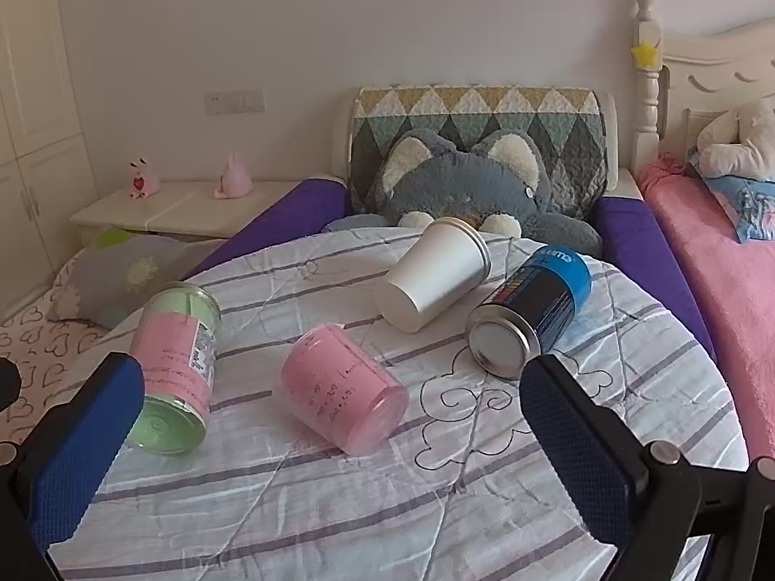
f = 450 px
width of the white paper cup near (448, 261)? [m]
roughly 0.060 m
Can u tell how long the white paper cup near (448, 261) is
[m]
roughly 0.109 m
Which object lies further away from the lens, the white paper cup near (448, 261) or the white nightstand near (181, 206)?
the white nightstand
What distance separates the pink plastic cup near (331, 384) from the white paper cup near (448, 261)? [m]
roughly 0.166 m
